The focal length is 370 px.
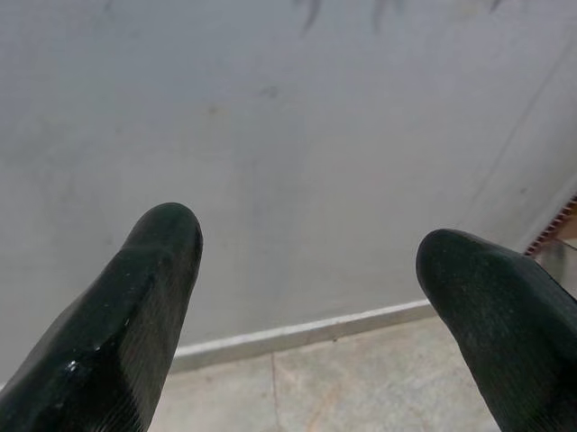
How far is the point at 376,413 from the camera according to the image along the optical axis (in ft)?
2.875

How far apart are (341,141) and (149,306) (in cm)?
51.7

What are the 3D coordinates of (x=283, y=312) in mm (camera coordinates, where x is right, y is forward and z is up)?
(-17, 852, -226)

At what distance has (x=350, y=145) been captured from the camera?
0.566 metres

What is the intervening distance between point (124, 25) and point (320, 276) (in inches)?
23.00

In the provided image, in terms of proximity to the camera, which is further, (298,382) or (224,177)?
(298,382)

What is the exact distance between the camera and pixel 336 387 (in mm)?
906

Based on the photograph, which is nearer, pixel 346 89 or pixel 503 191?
pixel 346 89

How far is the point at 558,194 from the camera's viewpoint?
870 millimetres

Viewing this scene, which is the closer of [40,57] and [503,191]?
[40,57]

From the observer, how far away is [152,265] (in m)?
0.069

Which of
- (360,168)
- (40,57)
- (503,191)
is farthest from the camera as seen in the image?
(503,191)

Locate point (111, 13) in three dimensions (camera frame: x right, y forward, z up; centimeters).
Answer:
(-17.8, 36.1, 20.2)

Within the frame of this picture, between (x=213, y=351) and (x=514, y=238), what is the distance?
2.659 ft

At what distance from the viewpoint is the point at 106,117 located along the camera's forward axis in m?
0.429

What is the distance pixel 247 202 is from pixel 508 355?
1.729ft

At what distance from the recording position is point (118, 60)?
1.283 feet

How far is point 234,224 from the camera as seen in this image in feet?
1.986

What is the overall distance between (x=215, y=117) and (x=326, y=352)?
0.723 m

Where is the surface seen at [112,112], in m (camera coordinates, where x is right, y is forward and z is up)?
(-0.210, 0.427, 0.121)

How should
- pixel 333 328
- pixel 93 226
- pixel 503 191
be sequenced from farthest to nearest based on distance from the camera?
pixel 333 328 > pixel 503 191 > pixel 93 226

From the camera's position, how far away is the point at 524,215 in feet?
2.906
